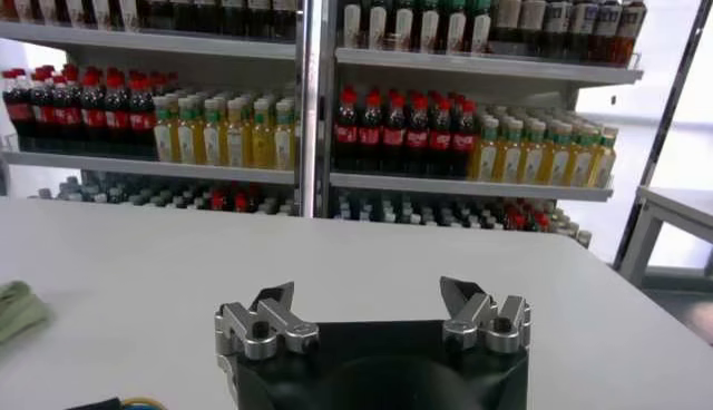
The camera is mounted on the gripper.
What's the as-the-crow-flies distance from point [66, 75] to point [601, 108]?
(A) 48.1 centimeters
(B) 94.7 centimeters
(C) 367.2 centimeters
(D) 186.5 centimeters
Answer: (D)
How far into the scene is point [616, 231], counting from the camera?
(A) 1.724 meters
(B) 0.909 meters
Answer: (A)
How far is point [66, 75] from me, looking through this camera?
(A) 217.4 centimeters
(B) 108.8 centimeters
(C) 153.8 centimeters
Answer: (B)
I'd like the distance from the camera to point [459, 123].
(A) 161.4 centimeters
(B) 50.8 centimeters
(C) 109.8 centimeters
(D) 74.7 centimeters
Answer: (C)
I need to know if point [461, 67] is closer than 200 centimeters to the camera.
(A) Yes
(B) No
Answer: (A)
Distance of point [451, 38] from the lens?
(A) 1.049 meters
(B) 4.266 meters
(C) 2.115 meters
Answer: (A)
